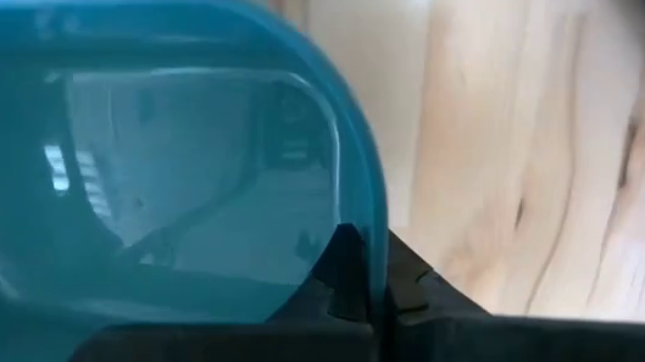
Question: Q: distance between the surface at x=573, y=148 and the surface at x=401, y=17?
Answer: Around 0.080 m, point to point.

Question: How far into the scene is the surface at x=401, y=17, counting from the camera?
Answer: 0.140 m or so.

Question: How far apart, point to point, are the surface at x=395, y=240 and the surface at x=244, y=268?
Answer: About 0.086 m apart.

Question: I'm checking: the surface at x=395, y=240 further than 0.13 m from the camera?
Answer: no

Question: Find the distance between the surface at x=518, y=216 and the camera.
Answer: 0.157 m from the camera.

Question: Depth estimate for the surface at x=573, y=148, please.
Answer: Somewhere near 0.148 m.

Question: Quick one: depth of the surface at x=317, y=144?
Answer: Approximately 0.144 m.

